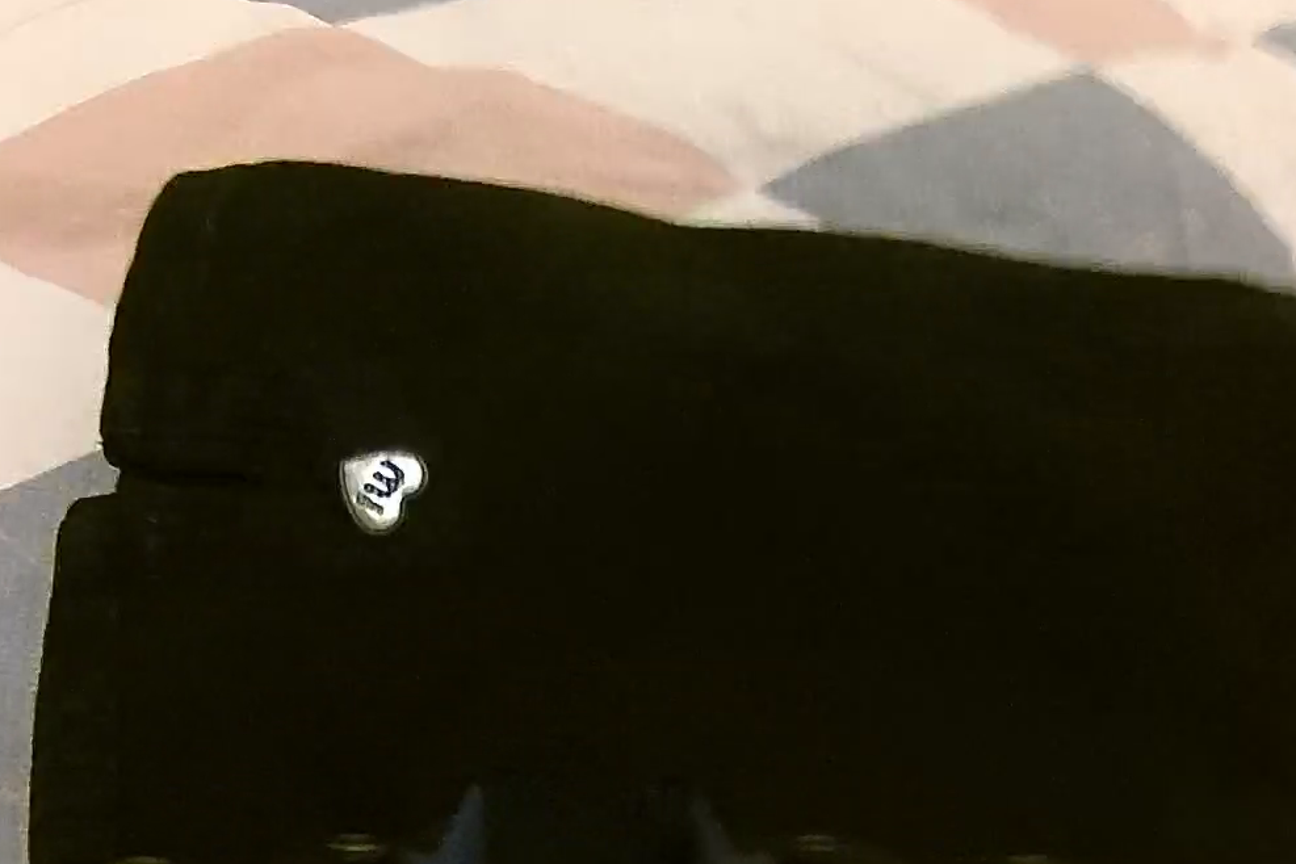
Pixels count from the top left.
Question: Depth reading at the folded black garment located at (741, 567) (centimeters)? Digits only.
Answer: 18.9

